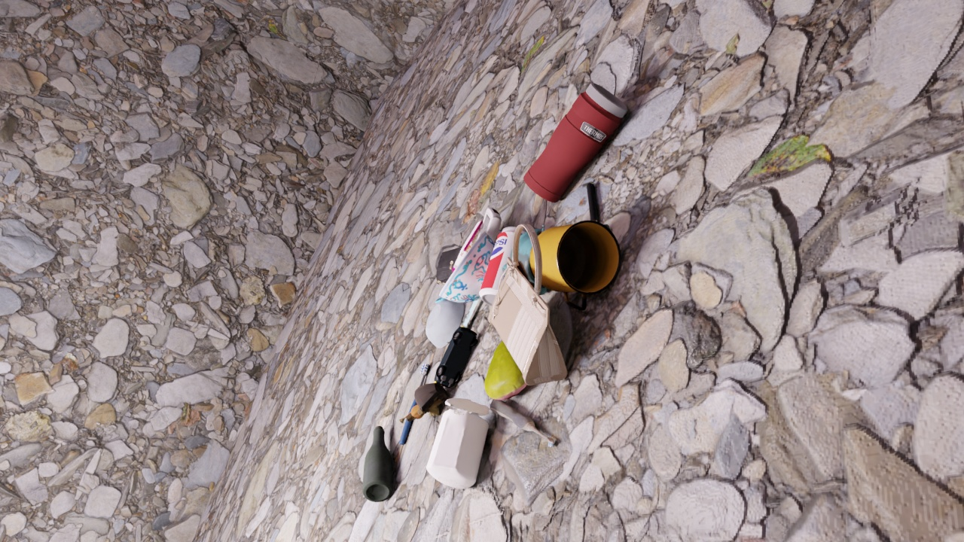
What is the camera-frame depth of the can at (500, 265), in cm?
119.4
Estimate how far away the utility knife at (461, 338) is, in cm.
130.5
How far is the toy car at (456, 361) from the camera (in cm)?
124.6
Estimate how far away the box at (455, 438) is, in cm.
104.7
